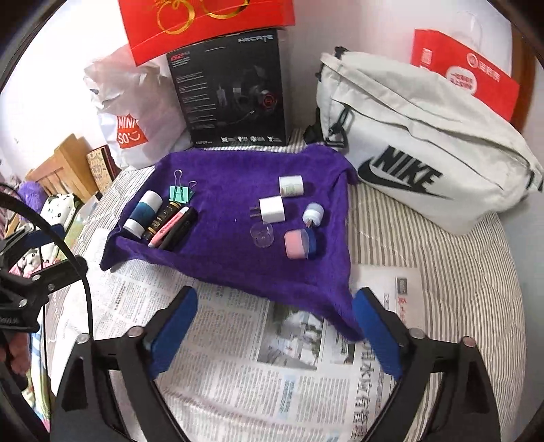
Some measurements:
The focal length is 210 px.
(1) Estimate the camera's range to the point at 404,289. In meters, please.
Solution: I'd say 0.198 m.
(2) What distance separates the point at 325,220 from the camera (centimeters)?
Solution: It's about 26.6 cm away.
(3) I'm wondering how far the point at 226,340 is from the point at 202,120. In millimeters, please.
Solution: About 388 mm, straight-line.
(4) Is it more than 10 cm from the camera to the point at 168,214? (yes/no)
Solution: Yes
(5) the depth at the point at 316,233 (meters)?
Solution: It's roughly 0.259 m from the lens.
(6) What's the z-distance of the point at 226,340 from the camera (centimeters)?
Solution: Roughly 19.5 cm.
